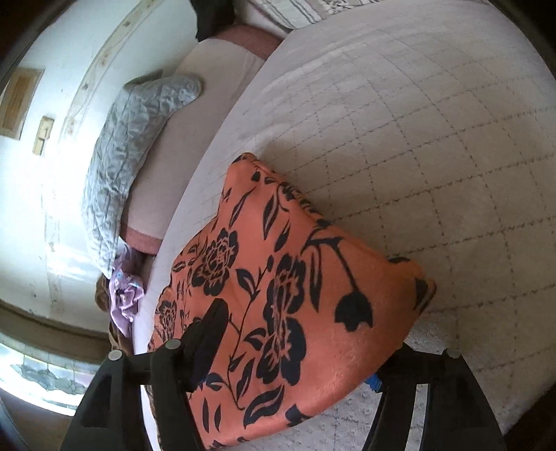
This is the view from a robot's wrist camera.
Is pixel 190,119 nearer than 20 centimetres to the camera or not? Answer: no
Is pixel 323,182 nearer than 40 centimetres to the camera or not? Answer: yes
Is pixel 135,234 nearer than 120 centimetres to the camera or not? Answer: yes
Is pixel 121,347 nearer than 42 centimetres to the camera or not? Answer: no
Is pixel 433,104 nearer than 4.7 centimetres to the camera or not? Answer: no
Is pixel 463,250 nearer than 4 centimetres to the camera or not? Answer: no
